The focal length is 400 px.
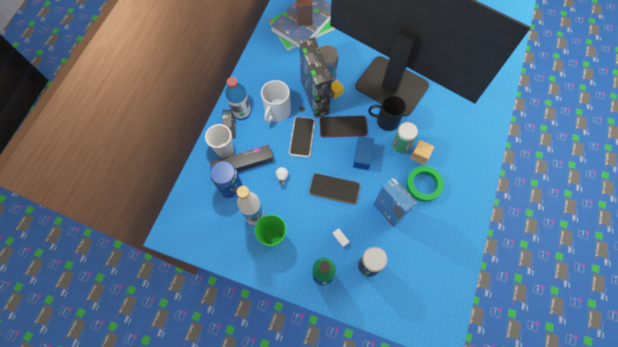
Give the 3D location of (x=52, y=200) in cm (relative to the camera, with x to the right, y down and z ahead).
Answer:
(-57.4, 5.9, 89.1)

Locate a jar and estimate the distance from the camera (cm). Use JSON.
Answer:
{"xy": [225, 179], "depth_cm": 113.7}

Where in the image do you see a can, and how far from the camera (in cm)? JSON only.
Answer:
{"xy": [372, 261], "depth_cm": 105.7}

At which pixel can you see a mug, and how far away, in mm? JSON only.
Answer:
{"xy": [276, 96], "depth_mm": 1355}

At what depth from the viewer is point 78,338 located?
75.68 inches

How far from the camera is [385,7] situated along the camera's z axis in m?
1.118

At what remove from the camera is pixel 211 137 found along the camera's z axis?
124.8 cm

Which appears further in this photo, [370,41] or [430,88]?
[430,88]

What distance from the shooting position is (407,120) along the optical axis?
134.8cm

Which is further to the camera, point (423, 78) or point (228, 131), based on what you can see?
point (423, 78)

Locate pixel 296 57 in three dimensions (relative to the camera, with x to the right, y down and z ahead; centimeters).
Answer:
(-4.6, -42.1, 144.3)

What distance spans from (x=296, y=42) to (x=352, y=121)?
35.3 centimetres

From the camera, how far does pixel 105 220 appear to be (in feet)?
3.659

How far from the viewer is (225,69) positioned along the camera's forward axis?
1558 millimetres

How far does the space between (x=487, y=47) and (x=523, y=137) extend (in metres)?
1.505

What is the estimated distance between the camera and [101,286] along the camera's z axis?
2.009 metres

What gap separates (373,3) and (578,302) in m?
1.813

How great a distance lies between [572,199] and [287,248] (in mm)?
1783

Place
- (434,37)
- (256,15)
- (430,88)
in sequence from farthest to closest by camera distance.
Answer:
(256,15) > (430,88) > (434,37)

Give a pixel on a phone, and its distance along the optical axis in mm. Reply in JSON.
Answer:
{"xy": [343, 126], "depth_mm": 1332}

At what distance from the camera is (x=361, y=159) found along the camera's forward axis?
124.5 centimetres
